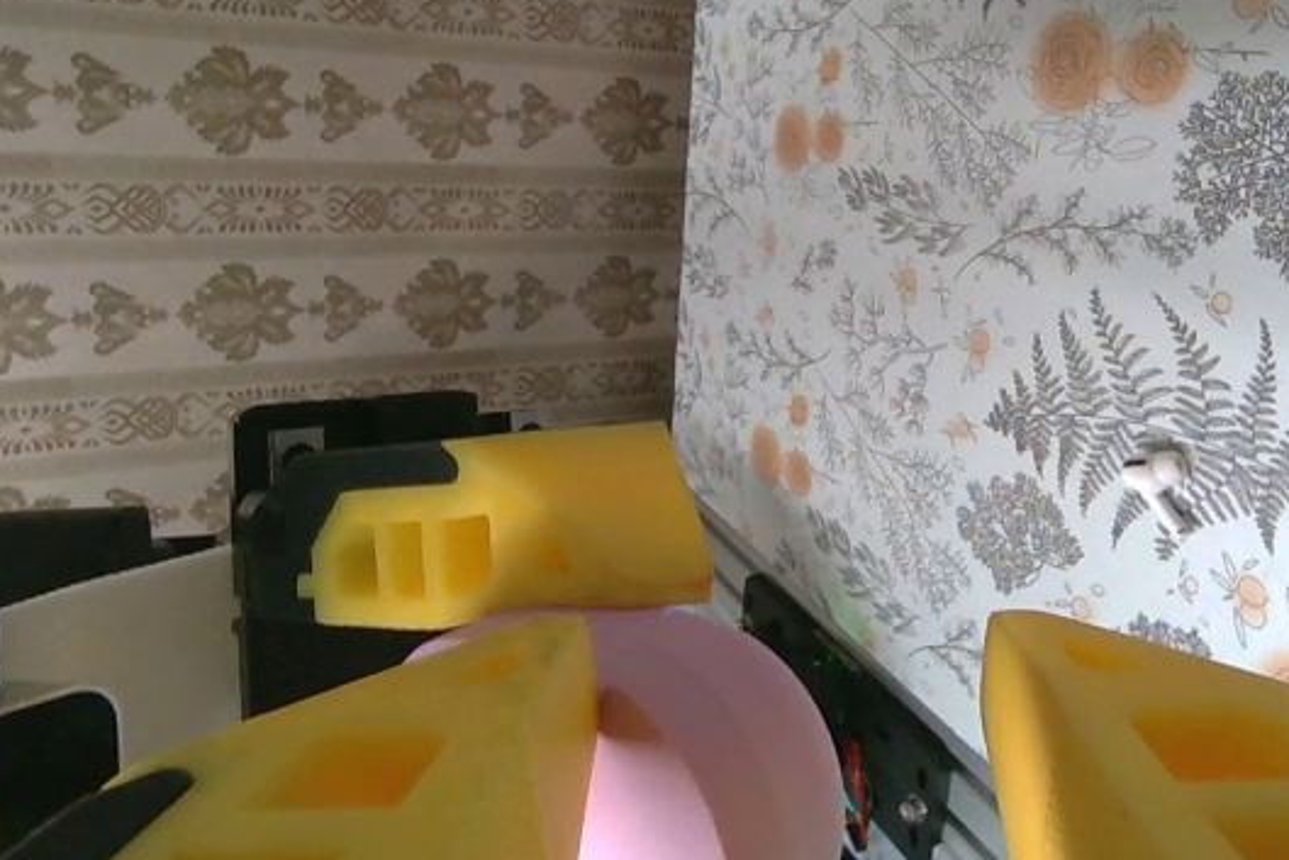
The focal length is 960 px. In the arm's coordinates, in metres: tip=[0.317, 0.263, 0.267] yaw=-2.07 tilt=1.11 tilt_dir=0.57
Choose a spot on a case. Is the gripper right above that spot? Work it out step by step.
Case: pixel (698, 761)
Spot straight below the gripper: right of the image
Gap right in the image ≈ -0.005 m
Gap up in the image ≈ -0.010 m
Image right, in the arm's axes = (cos(yaw), sin(yaw)) = (cos(-2.07), sin(-2.07)) = (-0.479, -0.878)
Image up, in the arm's axes = (-sin(yaw), cos(yaw)) = (0.878, -0.479)
Move = gap right × image right + gap up × image up = -0.005 × (-0.479, -0.878) + (-0.010) × (0.878, -0.479) = (-0.006, 0.009) m
Goal = tip + move = (0.317, 0.263) + (-0.006, 0.009) = (0.311, 0.272) m
Distance to move = √((-0.006)² + 0.009²) = 0.011 m
Lined up (within 0.02 m)? 0.011 < 0.02, so yes
